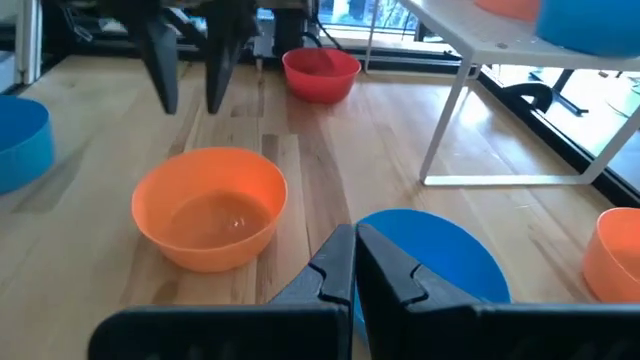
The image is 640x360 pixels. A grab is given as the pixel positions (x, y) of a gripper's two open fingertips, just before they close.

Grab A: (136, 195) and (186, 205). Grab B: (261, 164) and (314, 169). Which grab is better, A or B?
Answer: A

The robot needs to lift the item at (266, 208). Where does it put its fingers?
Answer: [[248, 217], [312, 221]]

